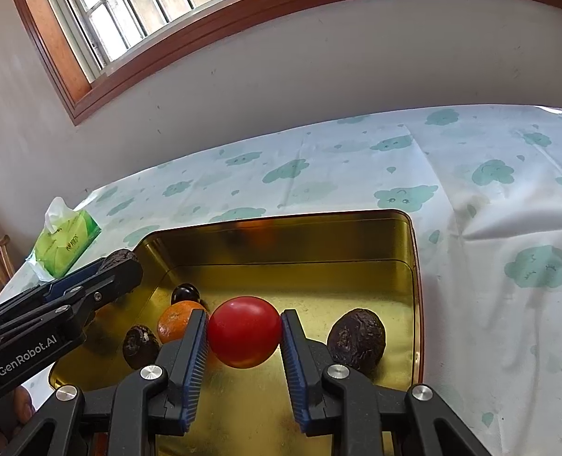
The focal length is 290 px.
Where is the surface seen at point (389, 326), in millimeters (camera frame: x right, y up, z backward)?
(72, -62, -169)

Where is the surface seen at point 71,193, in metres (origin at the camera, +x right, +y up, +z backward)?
(-0.897, 0.165, -0.996)

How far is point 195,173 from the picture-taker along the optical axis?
0.50 m

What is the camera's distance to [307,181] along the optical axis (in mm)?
349

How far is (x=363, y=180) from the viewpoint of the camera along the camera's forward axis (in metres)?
0.31

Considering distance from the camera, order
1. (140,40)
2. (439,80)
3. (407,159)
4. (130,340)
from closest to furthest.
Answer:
(130,340), (407,159), (439,80), (140,40)

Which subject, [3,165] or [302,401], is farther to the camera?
[3,165]

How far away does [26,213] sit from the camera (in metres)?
1.24

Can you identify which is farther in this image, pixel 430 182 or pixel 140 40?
pixel 140 40

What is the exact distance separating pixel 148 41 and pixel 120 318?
75.8 centimetres

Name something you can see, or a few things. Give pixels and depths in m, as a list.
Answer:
- red tomato (245, 332): 0.102 m

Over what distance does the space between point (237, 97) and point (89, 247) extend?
45.1 cm

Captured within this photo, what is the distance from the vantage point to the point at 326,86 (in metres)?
0.54

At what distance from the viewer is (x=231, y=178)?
1.399ft

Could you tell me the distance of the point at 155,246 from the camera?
0.862ft

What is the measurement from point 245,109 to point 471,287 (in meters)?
0.59

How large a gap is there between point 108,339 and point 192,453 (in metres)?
0.13

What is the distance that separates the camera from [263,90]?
582 mm
